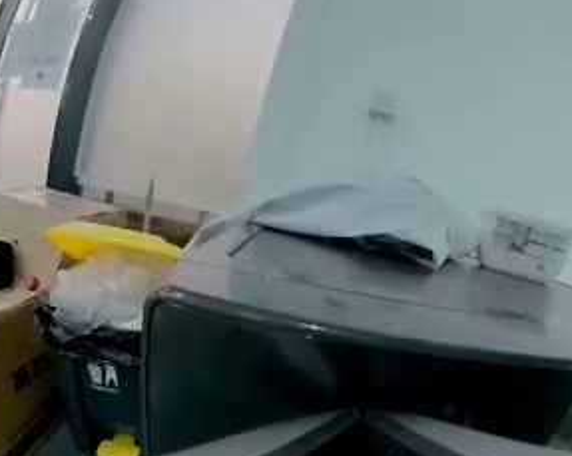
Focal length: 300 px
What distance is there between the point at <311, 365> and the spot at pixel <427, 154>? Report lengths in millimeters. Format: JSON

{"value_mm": 973}

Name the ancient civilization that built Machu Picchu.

The Inca civilization built Machu Picchu.

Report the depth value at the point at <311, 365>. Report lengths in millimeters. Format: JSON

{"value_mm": 105}

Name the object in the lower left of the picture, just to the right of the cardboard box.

It is a dark trash bin with a bag in it.

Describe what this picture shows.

A dark, shiny-topped unit with a crumpled pale grey sheet or bag and a white container on top stands beside a trash bin and a cardboard box, with pale panels behind.

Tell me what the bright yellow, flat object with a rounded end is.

It looks like the raised lid of a trash bin.

